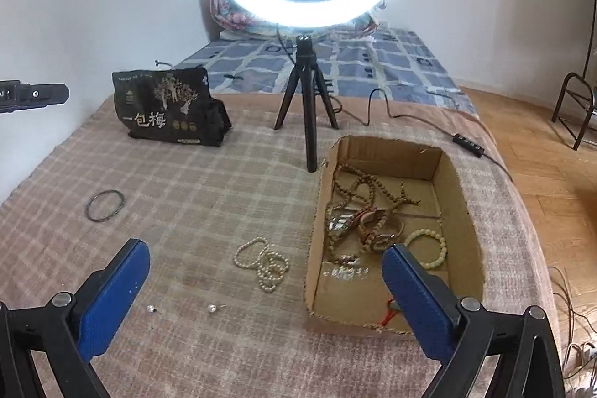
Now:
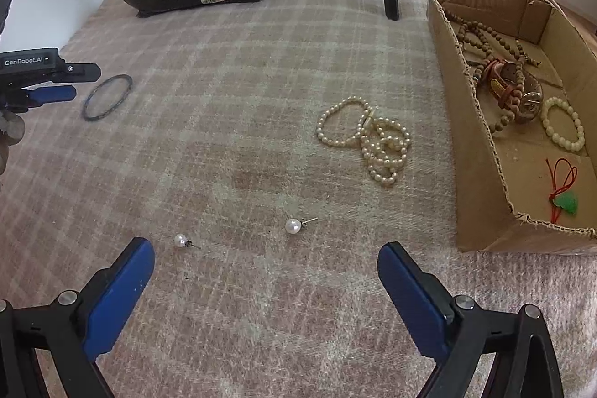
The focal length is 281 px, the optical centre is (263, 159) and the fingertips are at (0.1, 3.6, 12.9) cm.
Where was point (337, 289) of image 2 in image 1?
[231, 342]
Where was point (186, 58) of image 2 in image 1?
[162, 190]
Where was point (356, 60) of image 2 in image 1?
[270, 209]
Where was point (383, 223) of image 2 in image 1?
[261, 312]
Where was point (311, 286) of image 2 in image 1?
[218, 339]
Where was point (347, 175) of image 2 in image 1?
[246, 284]
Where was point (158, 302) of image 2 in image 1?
[134, 340]
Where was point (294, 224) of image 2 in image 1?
[212, 307]
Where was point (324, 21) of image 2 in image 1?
[258, 174]
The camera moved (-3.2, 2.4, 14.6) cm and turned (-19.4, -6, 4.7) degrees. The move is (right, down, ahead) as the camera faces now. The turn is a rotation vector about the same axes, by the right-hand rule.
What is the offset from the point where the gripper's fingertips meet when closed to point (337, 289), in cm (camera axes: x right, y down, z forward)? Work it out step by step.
Match in image 1: (231, 342)
Lens distortion: too large to triangulate
Depth by eye ~ 13.5 cm
Right of the camera ~ 3.9 cm
Down from the camera ~ 6.9 cm
From the fingertips = (right, down, depth) - fingertips = (3.9, 6.9, 13.5) - (0.1, 3.6, 12.9) = (3.8, 3.3, 0.6) cm
Between the fingers? no
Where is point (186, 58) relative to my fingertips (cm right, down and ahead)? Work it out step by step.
Match in image 1: (162, 190)
Lens distortion: too large to triangulate
Depth by eye ~ 28.1 cm
Right of the camera ~ -8.3 cm
Down from the camera ~ -10.9 cm
From the fingertips = (right, down, depth) - fingertips = (-8.3, -10.9, 28.1) - (0.1, 3.6, 12.9) = (-8.4, -14.5, 15.2) cm
Between the fingers? no
